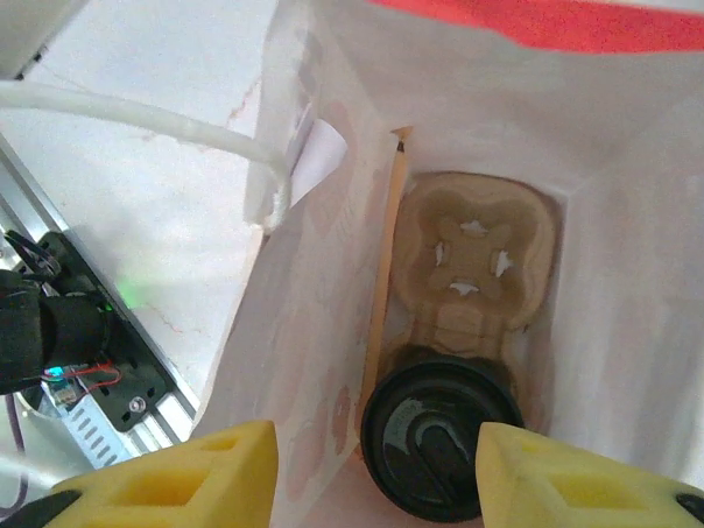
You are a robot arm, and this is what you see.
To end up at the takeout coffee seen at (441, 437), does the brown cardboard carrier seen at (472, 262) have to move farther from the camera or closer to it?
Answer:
closer
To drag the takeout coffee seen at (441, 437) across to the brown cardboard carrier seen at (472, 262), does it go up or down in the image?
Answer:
up
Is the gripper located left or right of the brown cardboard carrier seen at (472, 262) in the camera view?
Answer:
left
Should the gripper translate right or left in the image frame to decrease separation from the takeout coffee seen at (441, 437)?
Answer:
right
